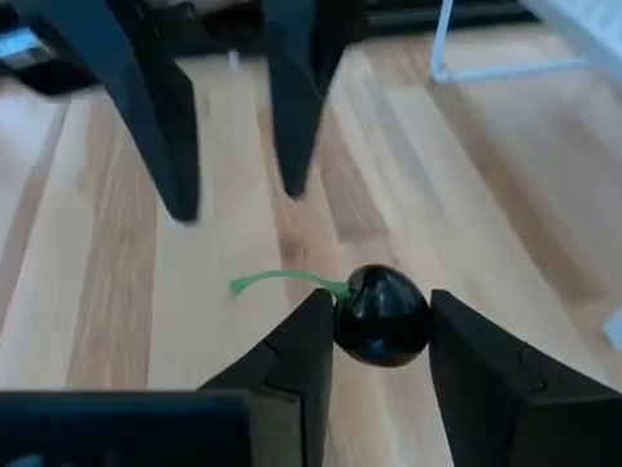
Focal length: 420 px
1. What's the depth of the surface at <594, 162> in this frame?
34.7 centimetres or so.
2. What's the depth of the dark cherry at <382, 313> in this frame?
9.2 centimetres or so.
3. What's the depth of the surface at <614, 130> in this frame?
37.3 centimetres or so.
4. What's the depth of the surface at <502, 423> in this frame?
6.1 centimetres or so.
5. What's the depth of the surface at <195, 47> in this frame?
46.6 centimetres or so.
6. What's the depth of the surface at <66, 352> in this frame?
26.2 centimetres or so.
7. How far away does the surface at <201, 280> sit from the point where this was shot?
28.9 centimetres.
